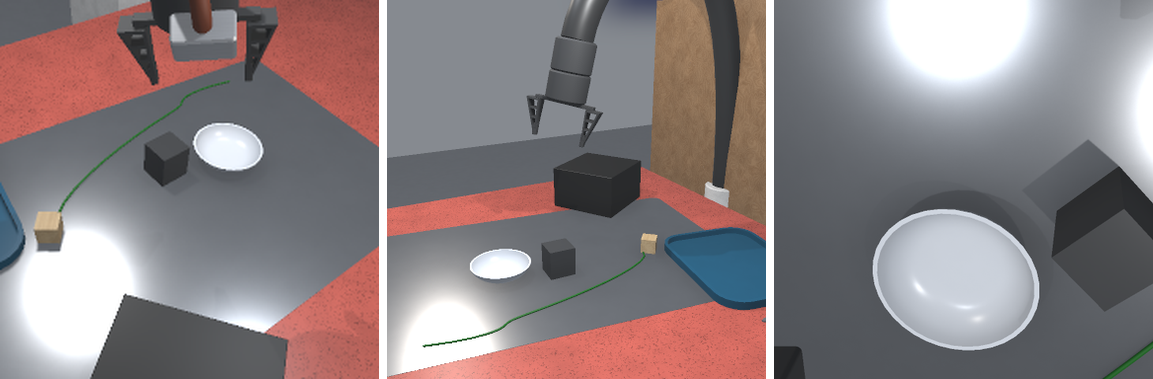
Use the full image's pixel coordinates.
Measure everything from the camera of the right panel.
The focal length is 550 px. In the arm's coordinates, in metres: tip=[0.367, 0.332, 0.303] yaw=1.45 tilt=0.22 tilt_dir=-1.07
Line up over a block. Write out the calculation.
Block: at (1113, 240)
Spot straight below the gripper: (1069, 73)
Error right in the picture: about 0.028 m
Error up in the picture: about -0.069 m
Picture right, in the arm's axes = (cos(yaw), sin(yaw)) = (cos(1.45), sin(1.45)) = (0.121, 0.993)
Picture up, in the arm's axes = (-sin(yaw), cos(yaw)) = (-0.993, 0.121)
Move = error right * picture right + error up * picture up = 0.028 * (0.121, 0.993) + (-0.069) * (-0.993, 0.121) = (0.072, 0.019) m
New position = tip + move = (0.367, 0.332) + (0.072, 0.019) = (0.439, 0.351) m
Distance to move = sqrt(0.072^2 + 0.019^2) = 0.074 m
Lined up before the move (within 0.02 m)? 0.074 >= 0.02, so no
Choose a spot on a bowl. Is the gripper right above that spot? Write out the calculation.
Bowl: at (956, 279)
Spot straight below the gripper: (1069, 73)
Error right in the picture: about -0.063 m
Error up in the picture: about -0.139 m
Picture right, in the arm's axes = (cos(yaw), sin(yaw)) = (cos(1.45), sin(1.45)) = (0.121, 0.993)
Picture up, in the arm's axes = (-sin(yaw), cos(yaw)) = (-0.993, 0.121)
Move = error right * picture right + error up * picture up = -0.063 * (0.121, 0.993) + (-0.139) * (-0.993, 0.121) = (0.130, -0.079) m
New position = tip + move = (0.367, 0.332) + (0.130, -0.079) = (0.497, 0.253) m
Distance to move = sqrt(0.130^2 + (-0.079)^2) = 0.152 m
Lined up (within 0.02 m)? 0.152 >= 0.02, so no
